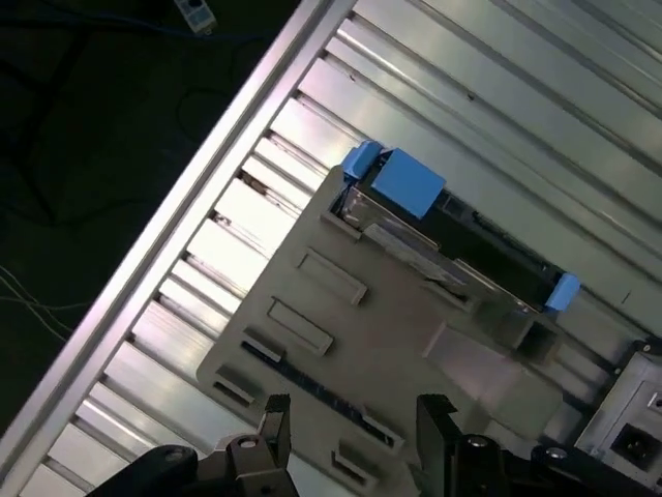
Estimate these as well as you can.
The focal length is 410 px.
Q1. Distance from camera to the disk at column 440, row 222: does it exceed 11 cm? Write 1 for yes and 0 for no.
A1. 1

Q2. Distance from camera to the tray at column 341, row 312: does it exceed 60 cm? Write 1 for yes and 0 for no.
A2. 0

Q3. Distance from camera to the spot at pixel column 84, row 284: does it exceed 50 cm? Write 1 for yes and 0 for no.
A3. 1

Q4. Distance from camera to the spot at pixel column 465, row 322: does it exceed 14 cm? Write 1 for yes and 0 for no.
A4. 1

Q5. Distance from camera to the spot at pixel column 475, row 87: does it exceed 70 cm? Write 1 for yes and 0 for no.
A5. 0

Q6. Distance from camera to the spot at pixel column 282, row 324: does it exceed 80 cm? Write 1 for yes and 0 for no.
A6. 0

